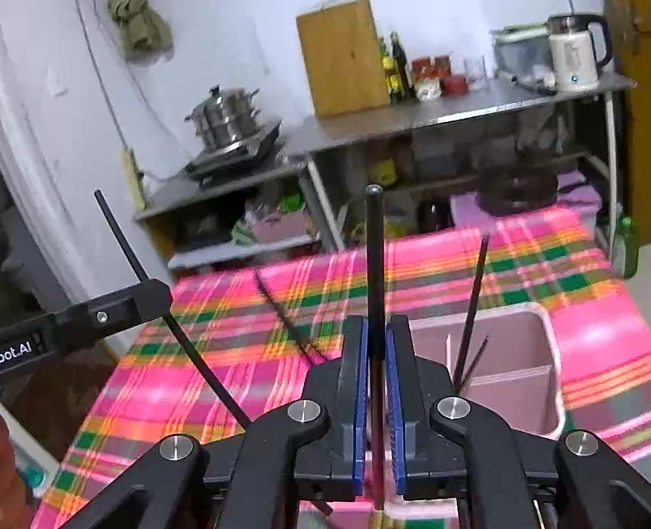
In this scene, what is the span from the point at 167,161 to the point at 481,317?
5.691 ft

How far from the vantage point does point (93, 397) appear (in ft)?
5.640

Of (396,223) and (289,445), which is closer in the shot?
(289,445)

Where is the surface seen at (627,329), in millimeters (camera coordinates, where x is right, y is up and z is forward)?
(322, -80, 355)

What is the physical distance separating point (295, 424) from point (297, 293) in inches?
22.86

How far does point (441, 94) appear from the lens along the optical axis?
141.4cm

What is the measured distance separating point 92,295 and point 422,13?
165.0cm

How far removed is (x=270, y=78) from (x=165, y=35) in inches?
21.59

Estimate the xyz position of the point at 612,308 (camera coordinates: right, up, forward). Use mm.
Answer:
(326, -59, 390)

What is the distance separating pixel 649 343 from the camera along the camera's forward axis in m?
0.327

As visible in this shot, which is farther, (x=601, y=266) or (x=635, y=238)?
(x=635, y=238)

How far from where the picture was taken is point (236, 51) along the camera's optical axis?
1575mm

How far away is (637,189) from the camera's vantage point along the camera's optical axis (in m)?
1.202

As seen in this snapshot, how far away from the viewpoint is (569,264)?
0.484 metres

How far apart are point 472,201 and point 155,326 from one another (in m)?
1.225

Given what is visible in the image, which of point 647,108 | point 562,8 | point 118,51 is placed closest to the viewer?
point 647,108

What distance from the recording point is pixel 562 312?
0.423 metres

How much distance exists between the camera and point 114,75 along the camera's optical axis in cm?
140.8

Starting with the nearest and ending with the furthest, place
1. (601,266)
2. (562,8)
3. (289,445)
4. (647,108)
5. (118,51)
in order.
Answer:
(289,445), (601,266), (647,108), (562,8), (118,51)

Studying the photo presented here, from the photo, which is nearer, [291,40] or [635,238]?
[635,238]

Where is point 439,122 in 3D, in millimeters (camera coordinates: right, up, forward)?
(341, 427, 1160)

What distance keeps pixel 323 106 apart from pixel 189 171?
60.9 cm

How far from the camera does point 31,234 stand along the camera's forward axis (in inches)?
50.27
